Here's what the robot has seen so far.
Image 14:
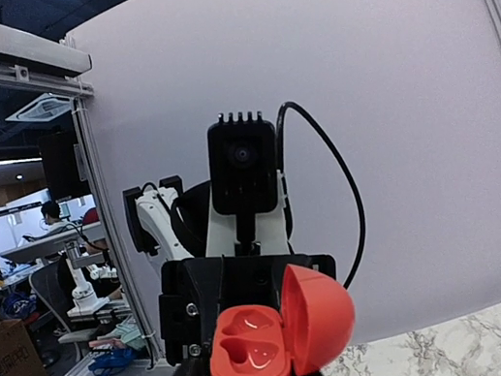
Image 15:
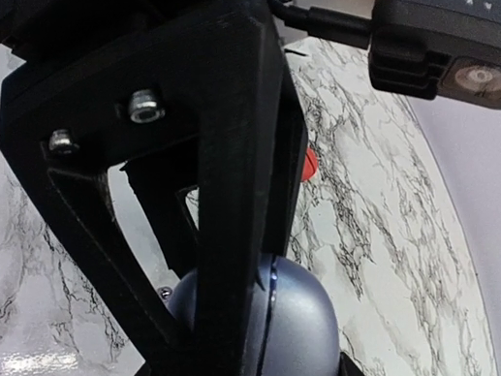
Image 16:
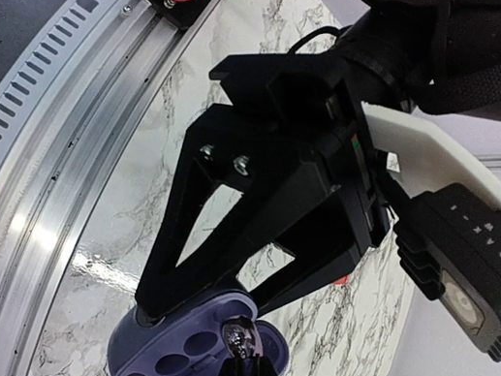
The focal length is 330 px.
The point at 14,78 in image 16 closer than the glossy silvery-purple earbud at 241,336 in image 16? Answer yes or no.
No

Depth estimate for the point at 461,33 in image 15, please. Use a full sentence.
The range from the camera to the point at 461,33 in image 15 is 2.4 inches.

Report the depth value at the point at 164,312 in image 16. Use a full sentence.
The point at 164,312 in image 16 lies at roughly 4.2 inches from the camera.

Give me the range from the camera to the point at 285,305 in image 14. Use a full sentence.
The depth at the point at 285,305 in image 14 is 3.7 inches.

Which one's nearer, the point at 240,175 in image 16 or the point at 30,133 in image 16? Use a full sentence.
Measured from the camera, the closer of the point at 240,175 in image 16 and the point at 30,133 in image 16 is the point at 240,175 in image 16.

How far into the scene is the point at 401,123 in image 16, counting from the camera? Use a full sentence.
The camera's distance to the point at 401,123 in image 16 comes out to 4.1 inches.

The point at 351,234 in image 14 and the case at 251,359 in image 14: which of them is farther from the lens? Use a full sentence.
Depth comparison of the point at 351,234 in image 14 and the case at 251,359 in image 14: the farther is the point at 351,234 in image 14.

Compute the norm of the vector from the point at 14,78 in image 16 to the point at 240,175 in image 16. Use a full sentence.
As the crow flies, the point at 14,78 in image 16 to the point at 240,175 in image 16 is 9.2 inches.

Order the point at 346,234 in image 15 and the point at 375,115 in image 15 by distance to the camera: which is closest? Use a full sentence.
Of the point at 346,234 in image 15 and the point at 375,115 in image 15, the camera is closer to the point at 346,234 in image 15.

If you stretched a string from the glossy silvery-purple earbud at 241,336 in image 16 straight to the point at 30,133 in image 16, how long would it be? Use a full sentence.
The distance from the glossy silvery-purple earbud at 241,336 in image 16 to the point at 30,133 in image 16 is 9.5 inches.

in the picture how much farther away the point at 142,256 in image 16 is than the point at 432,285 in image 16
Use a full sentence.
Along the optical axis, the point at 142,256 in image 16 is offset behind the point at 432,285 in image 16 by 7.8 inches.

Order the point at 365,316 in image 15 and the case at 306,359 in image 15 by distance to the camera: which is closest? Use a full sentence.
Looking at the point at 365,316 in image 15 and the case at 306,359 in image 15, what sits nearer the lens is the case at 306,359 in image 15.

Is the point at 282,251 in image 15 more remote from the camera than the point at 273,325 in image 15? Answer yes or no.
Yes

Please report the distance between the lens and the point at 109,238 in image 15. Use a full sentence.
The point at 109,238 in image 15 is at a depth of 2.7 inches.

